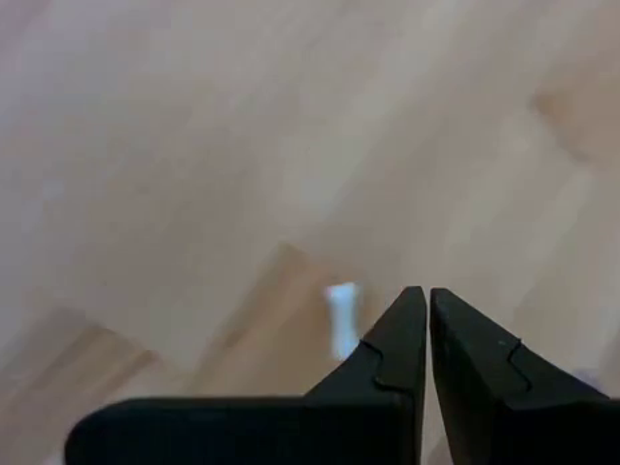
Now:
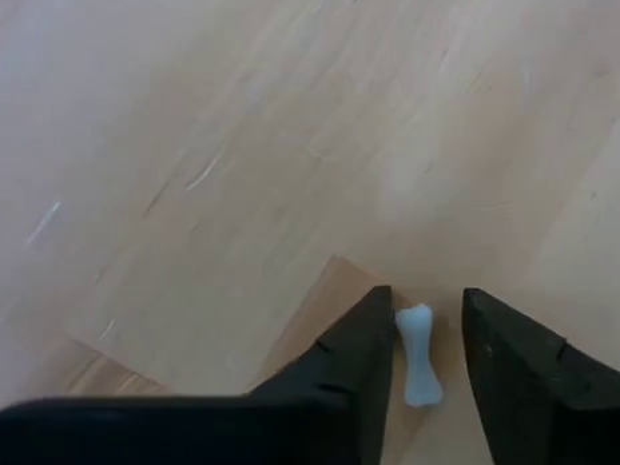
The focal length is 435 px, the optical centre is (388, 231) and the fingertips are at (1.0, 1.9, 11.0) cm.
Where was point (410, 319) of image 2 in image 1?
[337, 294]
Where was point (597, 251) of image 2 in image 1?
[476, 246]
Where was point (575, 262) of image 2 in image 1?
[460, 253]
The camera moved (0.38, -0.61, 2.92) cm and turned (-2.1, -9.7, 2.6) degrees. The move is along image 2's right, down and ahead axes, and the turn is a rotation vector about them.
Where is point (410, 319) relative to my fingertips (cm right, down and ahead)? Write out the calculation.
Match in image 1: (337, 294)
Lens distortion: small
Corrected for the turn = (337, 294) rotated by (2.1, 9.7, -2.6) degrees = (413, 278)
Disparity in y = 278 − 319 = -41 px
Pixels from centre = 278 − 231 = 47 px
Depth = (focal length × move down − pixels from centre × move ahead) / disparity = (435 × (-0.61) − 47 × 2.92) / (-41) = (-265.35 − 137.24) / (-41) = -402.59 / (-41) = 9.8 cm
Right of the camera = (x − centre x) × depth / focal length = (410 − 388) × 9.8 / 435 = 0.5 cm
Down from the camera = (y − centre y) × depth / focal length = (319 − 231) × 9.8 / 435 = 2.0 cm
Offset = (right, down, depth) − fingertips = (0.5, 2.0, 9.8) − (1.0, 1.9, 11.0) = (-0.5, 0.1, -1.2) cm
Would the fingertips close on that exact spot? yes
